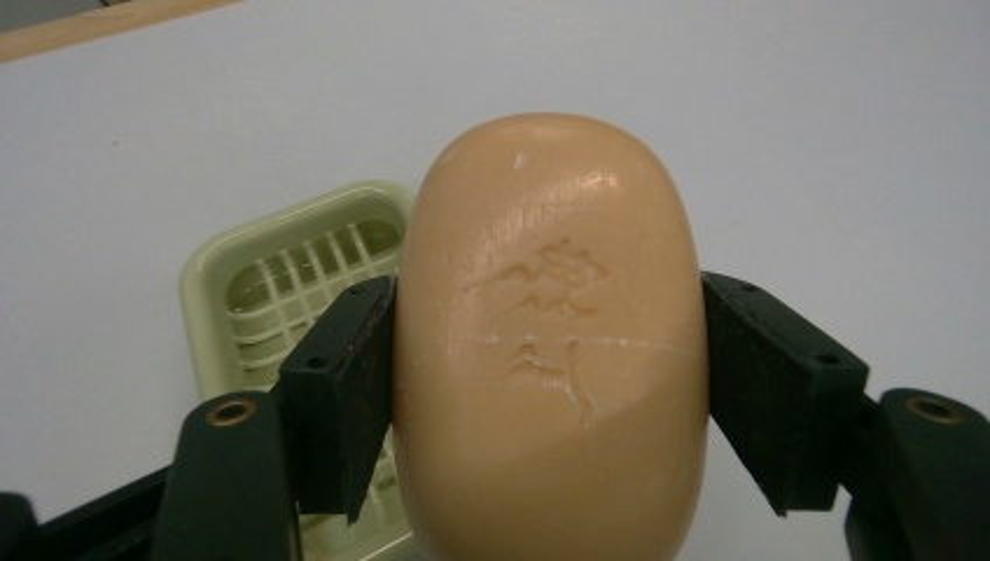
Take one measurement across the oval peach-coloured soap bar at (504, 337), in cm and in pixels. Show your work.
Real span ≈ 5.1 cm
Edges: (395, 337), (703, 337)
Span in the image = 703 - 395 = 308 px
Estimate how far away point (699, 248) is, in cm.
20.7
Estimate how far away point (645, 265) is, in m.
0.081
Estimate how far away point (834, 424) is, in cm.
6.6
